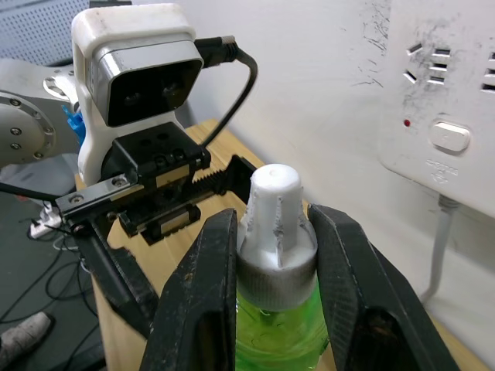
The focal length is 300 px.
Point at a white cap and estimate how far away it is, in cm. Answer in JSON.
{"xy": [275, 233], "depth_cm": 8.4}
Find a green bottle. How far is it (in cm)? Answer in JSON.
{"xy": [282, 335], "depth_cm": 10.6}
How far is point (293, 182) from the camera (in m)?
0.081
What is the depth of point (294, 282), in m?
0.086
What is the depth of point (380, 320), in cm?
6.0
